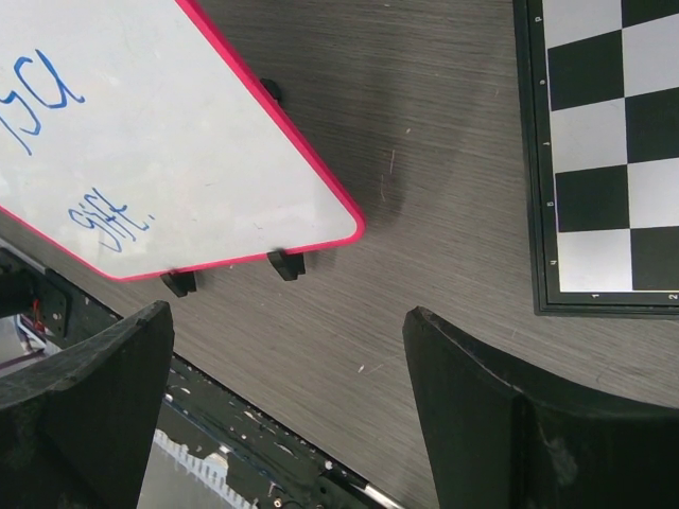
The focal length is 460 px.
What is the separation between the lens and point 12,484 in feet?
0.20

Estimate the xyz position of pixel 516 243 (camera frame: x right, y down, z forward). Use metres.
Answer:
(0.117, -0.007, 0.318)

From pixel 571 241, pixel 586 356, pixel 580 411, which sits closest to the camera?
pixel 580 411

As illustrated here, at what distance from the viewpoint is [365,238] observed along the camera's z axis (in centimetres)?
37.1

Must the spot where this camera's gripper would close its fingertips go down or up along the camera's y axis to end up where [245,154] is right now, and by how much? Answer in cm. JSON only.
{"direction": "up", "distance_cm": 8.2}

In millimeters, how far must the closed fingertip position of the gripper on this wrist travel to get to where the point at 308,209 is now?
173

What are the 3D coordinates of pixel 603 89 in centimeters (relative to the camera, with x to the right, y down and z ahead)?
(14.3, -9.0, 26.5)

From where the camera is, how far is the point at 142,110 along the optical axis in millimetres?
268

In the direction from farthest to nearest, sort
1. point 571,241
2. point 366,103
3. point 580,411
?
point 366,103 > point 571,241 > point 580,411

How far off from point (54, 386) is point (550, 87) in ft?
0.95

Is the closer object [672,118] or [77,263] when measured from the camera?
[672,118]

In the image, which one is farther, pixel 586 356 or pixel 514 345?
pixel 514 345

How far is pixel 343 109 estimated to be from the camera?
1.189 feet

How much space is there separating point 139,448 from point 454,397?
0.08m

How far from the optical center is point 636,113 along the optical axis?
259 mm

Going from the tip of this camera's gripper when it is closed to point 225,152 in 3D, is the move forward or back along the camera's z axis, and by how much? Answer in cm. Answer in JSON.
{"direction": "forward", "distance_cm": 13.6}

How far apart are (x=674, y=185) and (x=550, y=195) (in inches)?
2.29

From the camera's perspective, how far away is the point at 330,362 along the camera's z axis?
40.5 cm

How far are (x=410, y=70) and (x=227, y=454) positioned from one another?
0.41m

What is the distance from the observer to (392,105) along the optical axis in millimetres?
343

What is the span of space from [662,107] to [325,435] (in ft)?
1.13

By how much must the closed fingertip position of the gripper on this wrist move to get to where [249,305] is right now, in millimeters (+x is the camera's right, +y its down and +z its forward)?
(-70, 30, 292)

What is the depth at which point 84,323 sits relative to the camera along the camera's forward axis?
0.58 meters

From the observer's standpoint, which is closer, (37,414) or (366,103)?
(37,414)

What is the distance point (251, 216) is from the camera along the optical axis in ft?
1.10

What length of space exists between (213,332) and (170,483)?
8.87 inches

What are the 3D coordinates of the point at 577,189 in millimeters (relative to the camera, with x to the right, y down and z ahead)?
(137, -38, 278)
